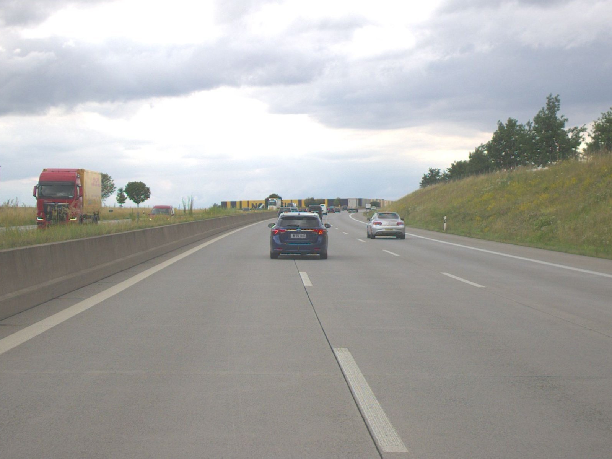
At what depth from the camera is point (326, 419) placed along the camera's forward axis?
9615 mm

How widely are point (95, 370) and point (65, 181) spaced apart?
226ft

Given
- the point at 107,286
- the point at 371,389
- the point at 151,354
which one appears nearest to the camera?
the point at 371,389

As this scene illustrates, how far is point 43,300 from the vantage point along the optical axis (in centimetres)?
2008

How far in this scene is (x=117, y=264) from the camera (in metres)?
29.0

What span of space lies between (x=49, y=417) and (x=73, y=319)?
8450 millimetres

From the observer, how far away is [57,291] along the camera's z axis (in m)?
21.4

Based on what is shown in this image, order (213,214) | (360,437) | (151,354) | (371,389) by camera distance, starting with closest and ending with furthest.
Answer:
(360,437), (371,389), (151,354), (213,214)

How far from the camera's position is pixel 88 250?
2548 centimetres

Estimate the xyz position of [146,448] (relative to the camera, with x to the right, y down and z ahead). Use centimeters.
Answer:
(-101, 138, 832)

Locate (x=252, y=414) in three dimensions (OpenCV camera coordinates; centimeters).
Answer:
(-40, 138, 986)

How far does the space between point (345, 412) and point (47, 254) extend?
12029 millimetres

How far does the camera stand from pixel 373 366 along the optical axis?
42.4ft

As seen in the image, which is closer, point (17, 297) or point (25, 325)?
point (25, 325)

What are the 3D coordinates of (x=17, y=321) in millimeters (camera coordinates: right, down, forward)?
(-3847, 1215, 17433)

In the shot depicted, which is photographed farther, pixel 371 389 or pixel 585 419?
pixel 371 389

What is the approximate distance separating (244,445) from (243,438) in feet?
0.77

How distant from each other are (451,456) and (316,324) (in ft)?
30.2

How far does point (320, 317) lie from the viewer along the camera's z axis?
18555 mm

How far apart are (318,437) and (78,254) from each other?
15.9 metres

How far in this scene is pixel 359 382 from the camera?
11625 millimetres

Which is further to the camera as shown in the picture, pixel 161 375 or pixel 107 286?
pixel 107 286

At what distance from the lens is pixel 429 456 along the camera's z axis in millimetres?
8148
